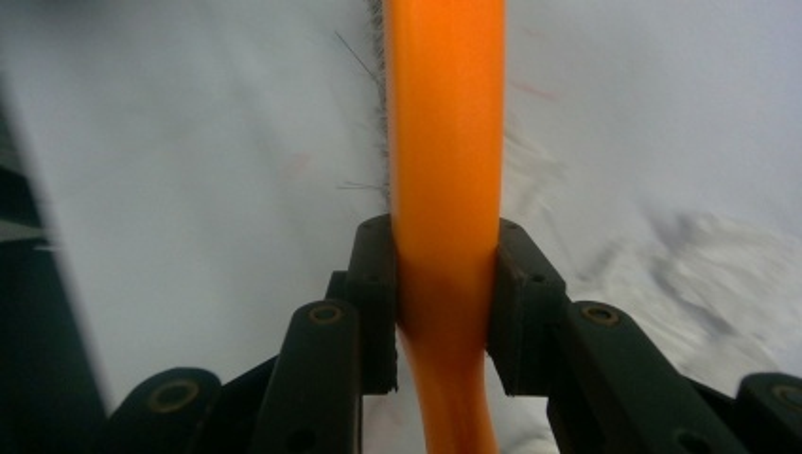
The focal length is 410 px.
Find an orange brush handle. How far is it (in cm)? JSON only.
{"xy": [443, 33], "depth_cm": 7.7}
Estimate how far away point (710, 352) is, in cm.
13.7
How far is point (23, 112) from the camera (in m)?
0.190
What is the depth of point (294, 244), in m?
0.169
